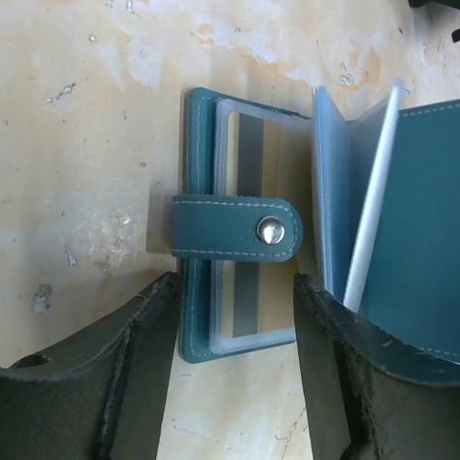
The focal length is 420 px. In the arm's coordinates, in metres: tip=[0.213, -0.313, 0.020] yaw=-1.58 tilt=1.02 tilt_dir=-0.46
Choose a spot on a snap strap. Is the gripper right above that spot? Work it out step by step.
Snap strap: pixel (231, 228)
Going straight down, the gripper lands at: (224, 282)
Offset right in the picture ≈ -0.006 m
Offset up in the picture ≈ 0.020 m
Picture right, in the arm's axes = (cos(yaw), sin(yaw)) = (cos(-1.58), sin(-1.58)) = (-0.009, -1.000)
Picture up, in the arm's axes = (-sin(yaw), cos(yaw)) = (1.000, -0.009)
Move = offset right × picture right + offset up × picture up = -0.006 × (-0.009, -1.000) + 0.020 × (1.000, -0.009) = (0.020, 0.006) m
Target = tip + move = (0.213, -0.313) + (0.020, 0.006) = (0.233, -0.307) m
Distance to move = √(0.020² + 0.006²) = 0.021 m
Lined up (within 0.02 m)? 0.021 ≥ 0.02, so no
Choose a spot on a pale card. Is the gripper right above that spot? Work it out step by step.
Pale card: pixel (378, 191)
Going straight down, the gripper lands at: (224, 282)
Offset right in the picture ≈ 0.057 m
Offset up in the picture ≈ 0.036 m
Picture right, in the arm's axes = (cos(yaw), sin(yaw)) = (cos(-1.58), sin(-1.58)) = (-0.009, -1.000)
Picture up, in the arm's axes = (-sin(yaw), cos(yaw)) = (1.000, -0.009)
Move = offset right × picture right + offset up × picture up = 0.057 × (-0.009, -1.000) + 0.036 × (1.000, -0.009) = (0.035, -0.057) m
Target = tip + move = (0.213, -0.313) + (0.035, -0.057) = (0.248, -0.370) m
Distance to move = √(0.035² + (-0.057)²) = 0.067 m
Lined up (within 0.02 m)? 0.067 ≥ 0.02, so no
